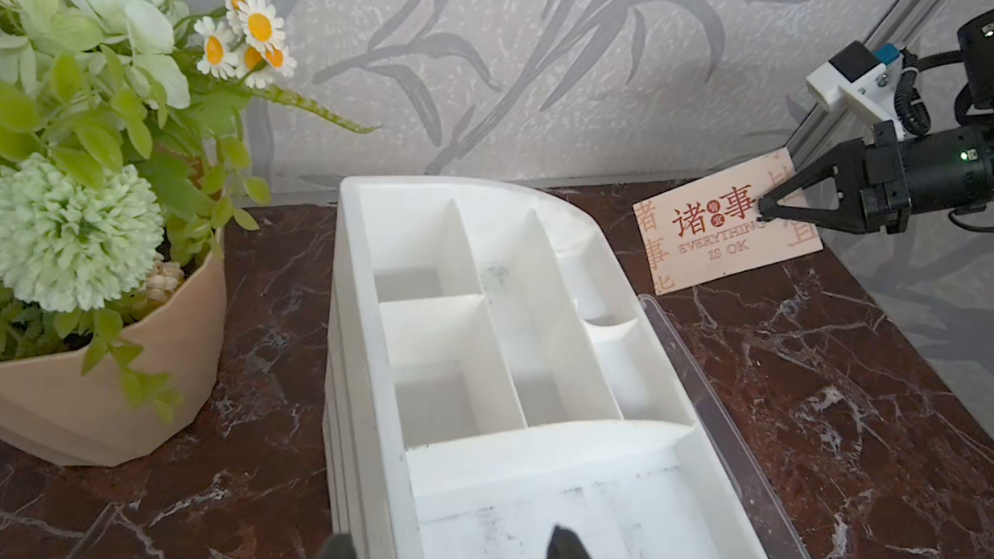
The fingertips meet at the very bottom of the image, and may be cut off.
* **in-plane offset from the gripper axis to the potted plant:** 161 mm to the left / 17 mm up.
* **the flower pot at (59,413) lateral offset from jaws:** 223 mm to the left.
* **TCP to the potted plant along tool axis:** 129 mm.
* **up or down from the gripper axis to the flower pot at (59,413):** Down.
